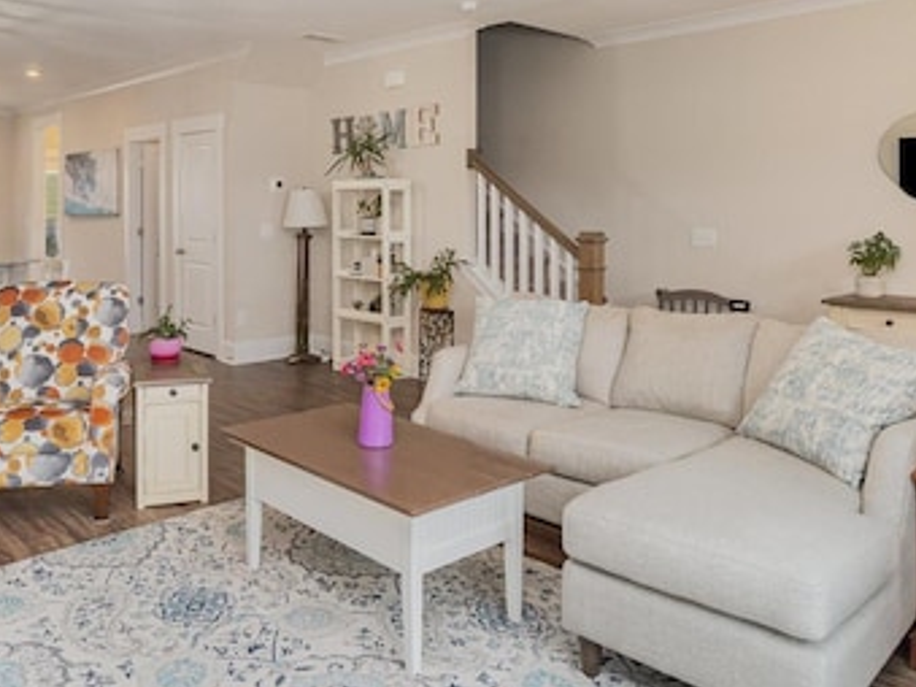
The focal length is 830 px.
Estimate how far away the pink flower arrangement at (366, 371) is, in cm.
294.1
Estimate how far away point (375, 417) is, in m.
2.922
